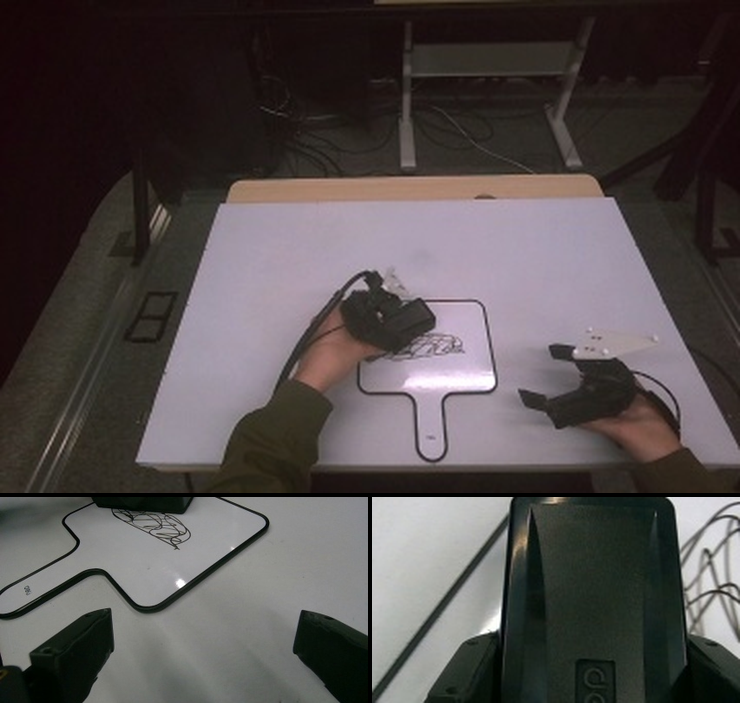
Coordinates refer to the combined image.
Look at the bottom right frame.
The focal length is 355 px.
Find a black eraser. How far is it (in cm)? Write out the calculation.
Position in the image: (595, 663)
Endpoints: (503, 661), (685, 661)
Size in pixels = 685 - 503 = 182 px
Real size ≈ 4.0 cm
Distance from the camera = focal length · real size / size in pixels = 355 · 4.0 / 182 = 7.8 cm
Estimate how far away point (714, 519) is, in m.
0.14
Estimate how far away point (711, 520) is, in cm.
13.6
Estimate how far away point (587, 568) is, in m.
0.09
